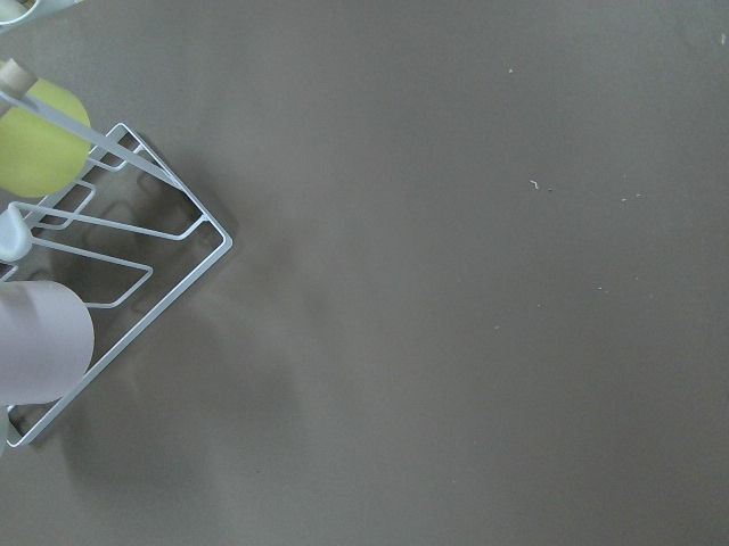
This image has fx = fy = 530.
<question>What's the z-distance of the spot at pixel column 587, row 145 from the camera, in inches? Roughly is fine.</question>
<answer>15</answer>
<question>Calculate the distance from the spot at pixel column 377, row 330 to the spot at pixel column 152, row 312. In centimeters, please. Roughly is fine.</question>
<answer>17</answer>
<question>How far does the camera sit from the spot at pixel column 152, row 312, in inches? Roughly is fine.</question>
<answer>16</answer>
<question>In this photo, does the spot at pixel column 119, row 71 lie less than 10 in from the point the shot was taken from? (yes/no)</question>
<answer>No.</answer>
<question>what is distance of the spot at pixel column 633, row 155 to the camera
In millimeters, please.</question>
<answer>371</answer>
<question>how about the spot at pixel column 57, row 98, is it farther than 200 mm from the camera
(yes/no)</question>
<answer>Yes.</answer>
